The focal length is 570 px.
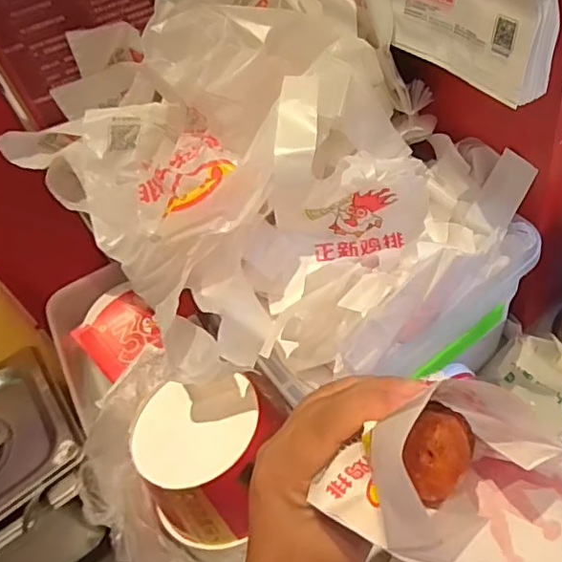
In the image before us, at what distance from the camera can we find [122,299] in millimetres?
711

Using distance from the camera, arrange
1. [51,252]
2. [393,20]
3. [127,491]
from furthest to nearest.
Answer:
[51,252]
[127,491]
[393,20]

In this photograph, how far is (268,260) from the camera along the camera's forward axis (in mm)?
524

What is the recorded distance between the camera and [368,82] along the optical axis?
1.491 ft

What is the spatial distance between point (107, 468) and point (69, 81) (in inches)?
13.80

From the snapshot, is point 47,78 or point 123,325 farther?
point 123,325

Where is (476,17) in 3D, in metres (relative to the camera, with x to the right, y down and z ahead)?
(0.132, -0.179, 0.353)

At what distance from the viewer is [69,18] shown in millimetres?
527

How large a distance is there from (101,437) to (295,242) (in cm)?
23.2

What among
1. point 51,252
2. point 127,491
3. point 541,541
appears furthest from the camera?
point 51,252

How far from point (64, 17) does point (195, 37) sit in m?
0.131

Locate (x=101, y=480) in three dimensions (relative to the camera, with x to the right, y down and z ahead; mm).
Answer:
(-143, 162, 529)

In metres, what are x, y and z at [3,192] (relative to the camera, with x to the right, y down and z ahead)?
(-0.271, -0.094, 0.623)

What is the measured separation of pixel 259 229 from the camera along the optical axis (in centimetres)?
51.6

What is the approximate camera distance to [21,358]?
0.620 meters

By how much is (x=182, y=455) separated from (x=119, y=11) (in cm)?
39.7

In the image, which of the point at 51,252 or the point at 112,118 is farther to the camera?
the point at 51,252

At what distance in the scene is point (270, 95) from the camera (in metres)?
0.485

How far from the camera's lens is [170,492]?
44.5 centimetres

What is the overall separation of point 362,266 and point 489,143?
0.164m

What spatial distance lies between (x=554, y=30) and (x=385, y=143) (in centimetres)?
18.5

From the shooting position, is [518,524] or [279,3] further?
[279,3]

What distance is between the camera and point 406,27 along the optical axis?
42.1 cm
